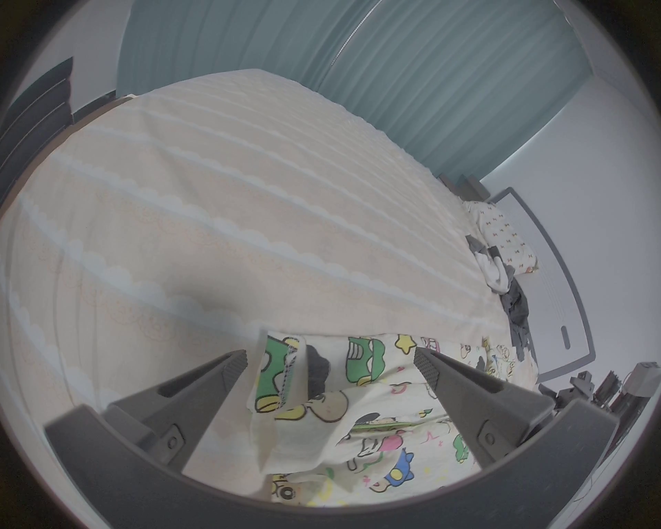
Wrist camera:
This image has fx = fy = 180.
**Question:** What's the depth to the spot at 286,125? [mm]
**Answer:** Close to 313 millimeters.

**Question:** What's the range from the camera to the spot at 301,156? [mm]
**Answer:** 269 millimeters or so.

**Question:** Distance between the spot at 267,161 and the spot at 375,210 please
[mm]
**Answer:** ~190 millimeters

